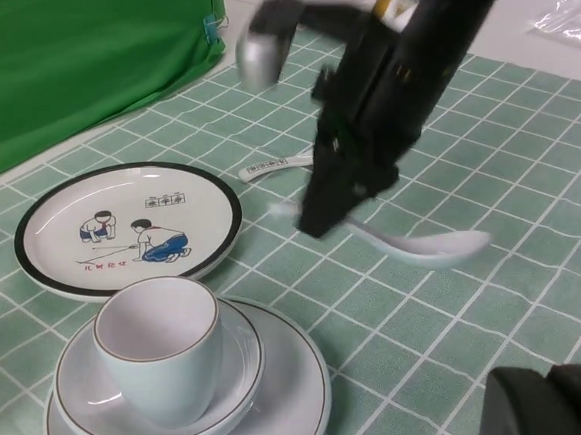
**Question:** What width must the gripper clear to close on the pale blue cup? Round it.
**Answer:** approximately 7 cm

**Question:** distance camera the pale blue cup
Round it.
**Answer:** approximately 42 cm

